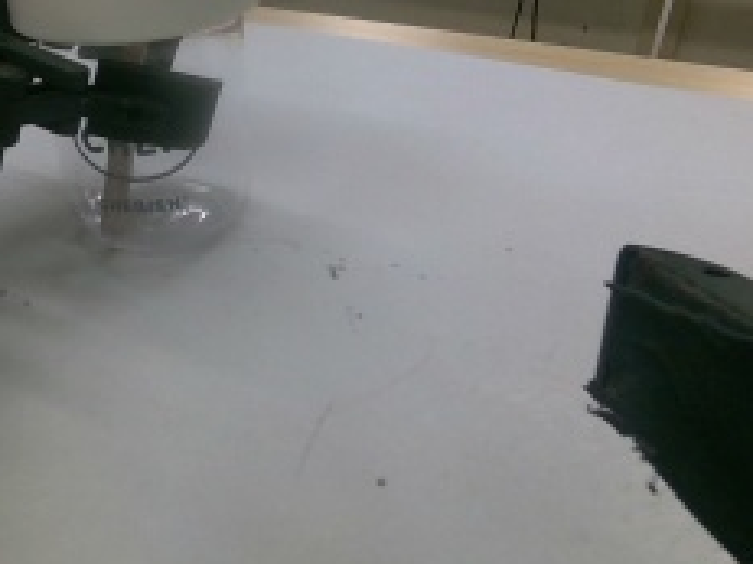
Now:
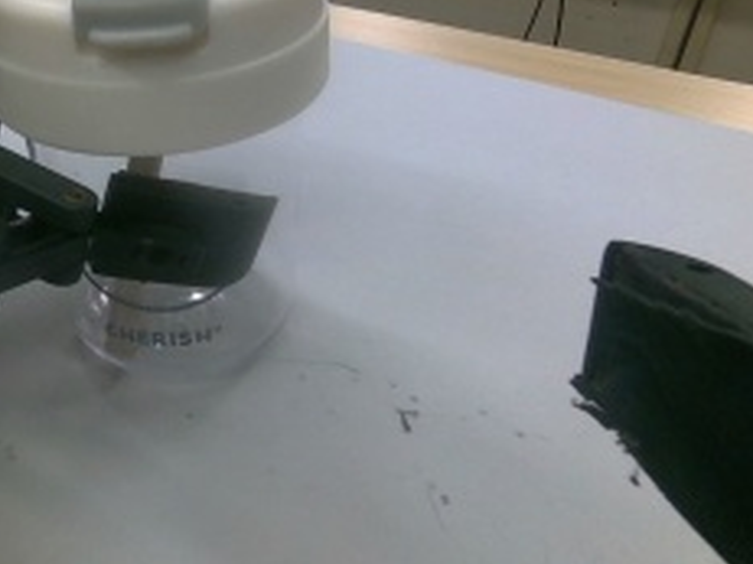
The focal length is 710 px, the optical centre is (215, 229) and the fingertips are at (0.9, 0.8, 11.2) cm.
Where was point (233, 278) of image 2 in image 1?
[194, 141]
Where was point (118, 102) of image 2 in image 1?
[102, 1]
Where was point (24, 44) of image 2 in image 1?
out of view
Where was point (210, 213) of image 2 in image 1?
[170, 87]
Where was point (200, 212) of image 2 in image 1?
[163, 86]
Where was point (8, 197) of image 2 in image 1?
[26, 63]
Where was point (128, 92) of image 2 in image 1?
out of view
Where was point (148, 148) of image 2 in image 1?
[124, 37]
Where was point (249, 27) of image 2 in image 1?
out of view
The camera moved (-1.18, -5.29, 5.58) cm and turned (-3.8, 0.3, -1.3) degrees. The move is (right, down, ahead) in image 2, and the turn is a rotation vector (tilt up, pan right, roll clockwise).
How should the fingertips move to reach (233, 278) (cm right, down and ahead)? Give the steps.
Same point in image 1: (194, 141)
Lens distortion: small
With the camera's turn undone = (194, 141) rotated by (3.8, -0.3, 1.3) degrees = (193, 92)
Shift in y = 92 - 278 = -186 px
Pixels from centre = 92 - 229 = -137 px
Depth = (focal length * move down - pixels from centre * move ahead) / shift = (710 * (-5.29) - (-137) * 5.58) / (-186) = (-3755.9 - (-764.46)) / (-186) = -2991.44 / (-186) = 16.1 cm
Right of the camera = (x - centre x) * depth / focal length = (233 - 215) * 16.1 / 710 = 0.4 cm
Down from the camera = (y - centre y) * depth / focal length = (278 - 229) * 16.1 / 710 = 1.1 cm
Offset = (right, down, depth) - fingertips = (0.4, 1.1, 16.1) - (0.9, 0.8, 11.2) = (-0.5, 0.3, 4.9) cm
Would closing now pinch that exact spot? no
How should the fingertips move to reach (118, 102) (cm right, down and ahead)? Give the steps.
Same point in image 1: (102, 1)
Lens distortion: small
With the camera's turn undone = (102, 1) rotated by (3.8, -0.3, 1.3) degrees = (101, -55)
Shift in y = -55 - 102 = -157 px
Pixels from centre = -55 - 229 = -284 px
Depth = (focal length * move down - pixels from centre * move ahead) / shift = (710 * (-5.29) - (-284) * 5.58) / (-157) = (-3755.9 - (-1584.72)) / (-157) = -2171.18 / (-157) = 13.8 cm
Right of the camera = (x - centre x) * depth / focal length = (118 - 215) * 13.8 / 710 = -1.9 cm
Down from the camera = (y - centre y) * depth / focal length = (102 - 229) * 13.8 / 710 = -2.5 cm
Offset = (right, down, depth) - fingertips = (-1.9, -2.5, 13.8) - (0.9, 0.8, 11.2) = (-2.8, -3.3, 2.6) cm
Would closing now pinch that exact spot? no
